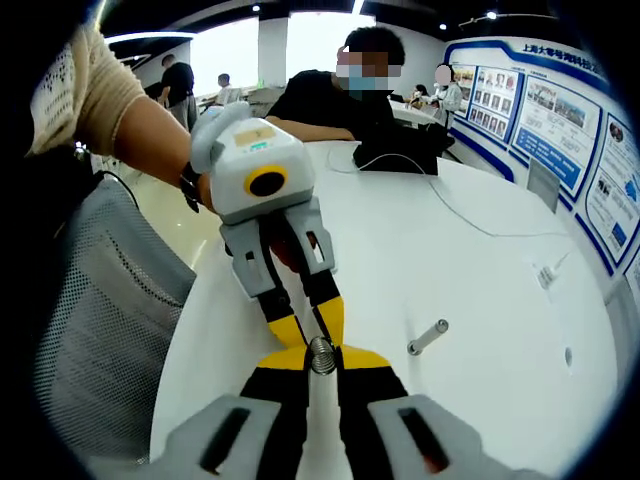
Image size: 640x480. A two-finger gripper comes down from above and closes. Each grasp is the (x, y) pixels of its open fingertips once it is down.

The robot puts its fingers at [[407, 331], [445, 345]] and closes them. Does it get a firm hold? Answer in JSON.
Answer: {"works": true}

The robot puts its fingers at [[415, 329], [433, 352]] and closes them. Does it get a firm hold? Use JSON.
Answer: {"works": true}

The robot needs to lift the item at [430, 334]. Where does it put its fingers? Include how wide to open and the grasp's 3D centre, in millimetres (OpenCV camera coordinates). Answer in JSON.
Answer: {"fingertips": [[418, 319], [434, 360]], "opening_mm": 43, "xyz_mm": [93, 83, 161]}

